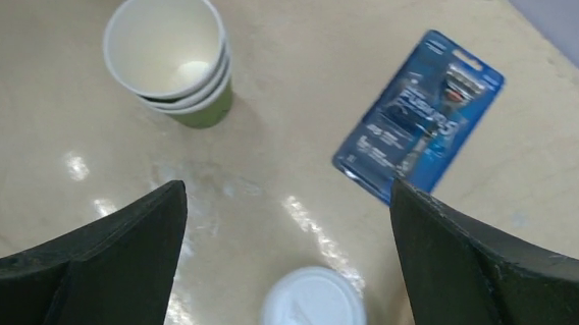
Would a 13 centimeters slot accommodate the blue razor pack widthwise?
yes
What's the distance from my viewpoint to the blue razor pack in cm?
42.6 centimeters
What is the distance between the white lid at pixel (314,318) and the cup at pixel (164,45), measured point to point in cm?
28.3 centimeters
